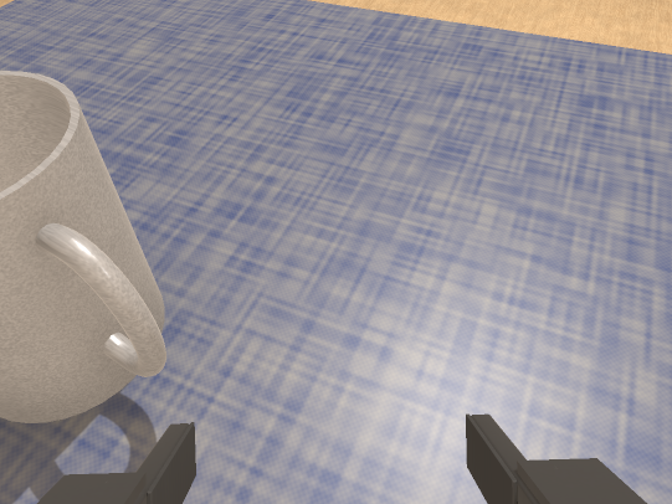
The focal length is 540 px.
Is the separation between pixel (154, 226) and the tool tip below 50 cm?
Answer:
yes
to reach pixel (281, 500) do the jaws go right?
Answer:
no
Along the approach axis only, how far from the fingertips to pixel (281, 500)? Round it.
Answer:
approx. 0.07 m
